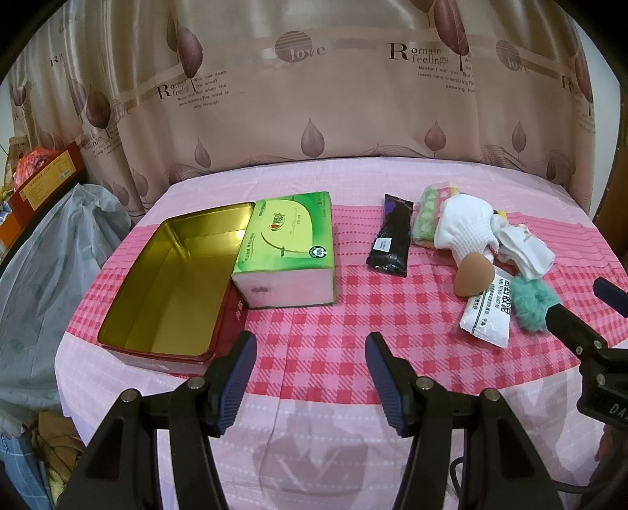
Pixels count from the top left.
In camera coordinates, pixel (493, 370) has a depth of 16.6 cm.
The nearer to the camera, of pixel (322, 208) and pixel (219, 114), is pixel (322, 208).
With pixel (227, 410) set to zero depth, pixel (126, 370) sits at 14.4 cm.
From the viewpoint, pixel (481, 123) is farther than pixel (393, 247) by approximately 9.2 cm.
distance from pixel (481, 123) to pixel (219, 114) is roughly 60.9 cm
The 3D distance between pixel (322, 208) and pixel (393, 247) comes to 9.8 cm.
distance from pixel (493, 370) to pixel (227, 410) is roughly 22.9 cm
